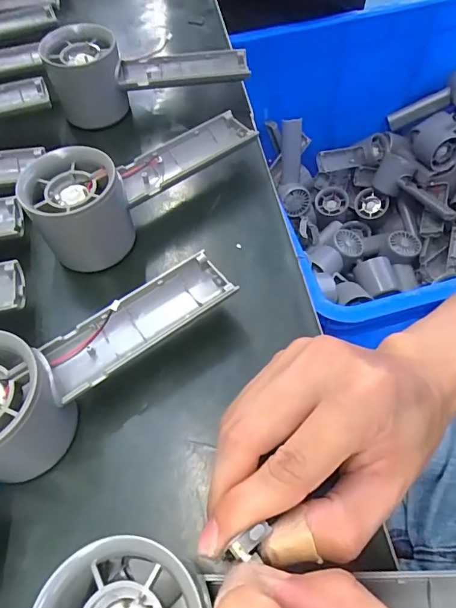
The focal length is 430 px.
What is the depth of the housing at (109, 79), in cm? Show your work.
Opposite edges: (65, 117), (246, 52)
True size ≈ 15.6 cm
Size in the image = √((246 - 65)² + (117 - 52)²) = 192 px
Distance = focal length · true size / size in the image = 430 · 15.6 / 192 = 34.9 cm
